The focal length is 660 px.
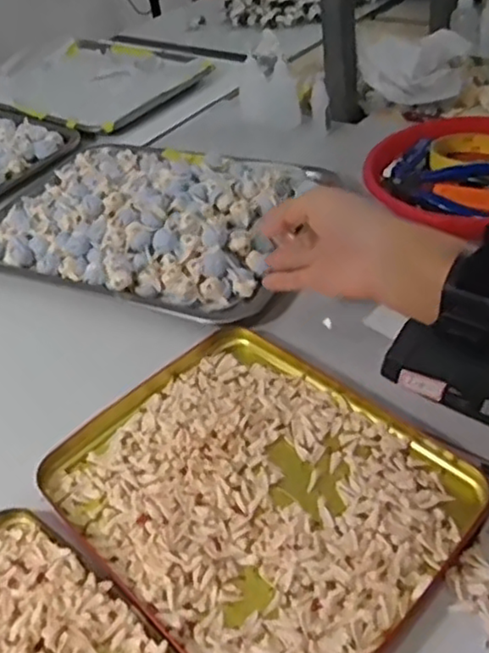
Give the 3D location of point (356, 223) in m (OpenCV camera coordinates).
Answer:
(0.068, -0.062, 0.396)

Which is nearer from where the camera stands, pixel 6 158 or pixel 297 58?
pixel 6 158

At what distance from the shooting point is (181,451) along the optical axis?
1.521ft

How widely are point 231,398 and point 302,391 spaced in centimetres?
5.3

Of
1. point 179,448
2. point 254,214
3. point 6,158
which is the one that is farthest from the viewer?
point 6,158

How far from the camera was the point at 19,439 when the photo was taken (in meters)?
0.596

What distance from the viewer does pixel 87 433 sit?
49.7cm

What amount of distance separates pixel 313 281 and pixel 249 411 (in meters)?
0.104

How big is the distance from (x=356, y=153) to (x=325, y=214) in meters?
0.418

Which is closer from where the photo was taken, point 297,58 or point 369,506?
point 369,506

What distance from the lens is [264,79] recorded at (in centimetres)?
82.2

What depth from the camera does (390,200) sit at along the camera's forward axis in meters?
0.625

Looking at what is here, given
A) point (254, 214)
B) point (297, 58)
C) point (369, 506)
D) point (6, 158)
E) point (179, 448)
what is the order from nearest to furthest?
point (369, 506)
point (179, 448)
point (254, 214)
point (6, 158)
point (297, 58)

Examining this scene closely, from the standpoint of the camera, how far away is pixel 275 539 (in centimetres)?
40.7

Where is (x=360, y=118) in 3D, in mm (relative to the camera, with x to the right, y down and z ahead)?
(148, -265, 828)

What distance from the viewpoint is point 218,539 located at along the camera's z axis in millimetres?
412

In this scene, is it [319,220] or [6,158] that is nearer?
[319,220]

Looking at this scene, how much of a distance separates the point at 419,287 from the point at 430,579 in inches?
6.51

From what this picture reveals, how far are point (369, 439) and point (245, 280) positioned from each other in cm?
18.9

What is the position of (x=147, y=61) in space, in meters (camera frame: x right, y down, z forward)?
(-0.153, -0.419, 1.026)

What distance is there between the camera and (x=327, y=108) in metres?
0.802

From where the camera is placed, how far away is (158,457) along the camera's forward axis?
46.4 centimetres

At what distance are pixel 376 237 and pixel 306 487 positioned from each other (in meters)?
0.171
